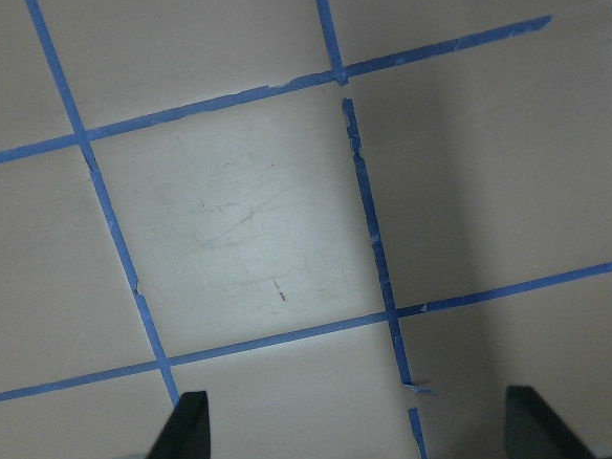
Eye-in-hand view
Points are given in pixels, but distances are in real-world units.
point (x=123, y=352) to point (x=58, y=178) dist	0.185 metres.
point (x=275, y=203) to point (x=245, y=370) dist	0.181 metres.
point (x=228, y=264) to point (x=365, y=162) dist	0.163 metres.
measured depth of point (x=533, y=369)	0.499 metres.
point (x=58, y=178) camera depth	0.451 metres.
